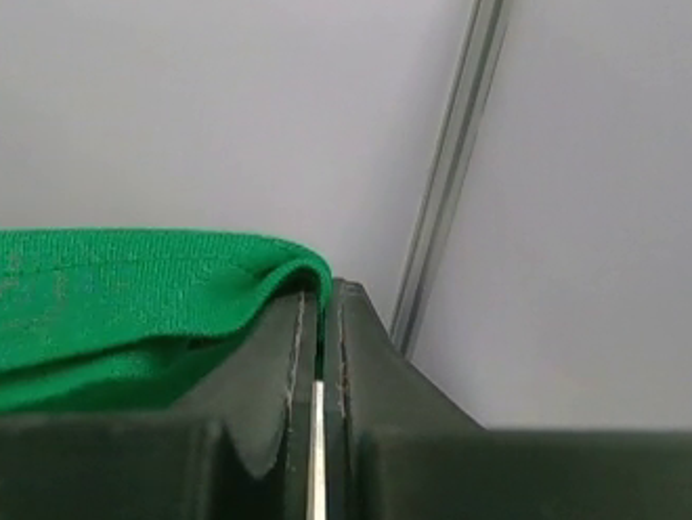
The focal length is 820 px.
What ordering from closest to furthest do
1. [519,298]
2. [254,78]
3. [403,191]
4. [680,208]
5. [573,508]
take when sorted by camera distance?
[573,508] < [680,208] < [519,298] < [254,78] < [403,191]

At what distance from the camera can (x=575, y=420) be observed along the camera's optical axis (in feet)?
2.17

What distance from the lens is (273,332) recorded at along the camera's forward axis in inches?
4.38

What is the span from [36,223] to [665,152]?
64.5 centimetres

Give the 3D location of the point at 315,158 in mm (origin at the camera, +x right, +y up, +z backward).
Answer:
(-34, 113, -901)

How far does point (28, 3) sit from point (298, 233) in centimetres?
38.0

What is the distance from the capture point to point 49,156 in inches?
33.32

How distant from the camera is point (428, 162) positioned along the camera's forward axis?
92.6cm

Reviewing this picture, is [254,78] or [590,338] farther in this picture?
[254,78]

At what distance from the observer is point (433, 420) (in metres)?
0.08

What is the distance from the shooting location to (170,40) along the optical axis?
31.49 inches

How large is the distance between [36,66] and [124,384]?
740mm

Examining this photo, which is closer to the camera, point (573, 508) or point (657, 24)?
point (573, 508)

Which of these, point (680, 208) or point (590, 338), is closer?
point (680, 208)

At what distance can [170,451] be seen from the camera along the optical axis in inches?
1.63

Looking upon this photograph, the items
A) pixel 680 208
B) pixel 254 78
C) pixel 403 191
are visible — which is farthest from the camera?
pixel 403 191

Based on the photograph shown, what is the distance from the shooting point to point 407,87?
2.855 ft

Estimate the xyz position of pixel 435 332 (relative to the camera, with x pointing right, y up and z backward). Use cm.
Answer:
(10.4, -8.3, -96.9)

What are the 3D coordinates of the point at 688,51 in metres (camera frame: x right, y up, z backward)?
(0.230, 0.140, -0.541)

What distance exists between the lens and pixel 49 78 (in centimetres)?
80.1

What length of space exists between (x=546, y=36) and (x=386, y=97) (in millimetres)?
198

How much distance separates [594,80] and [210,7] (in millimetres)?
374

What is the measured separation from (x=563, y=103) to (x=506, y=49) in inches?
5.50
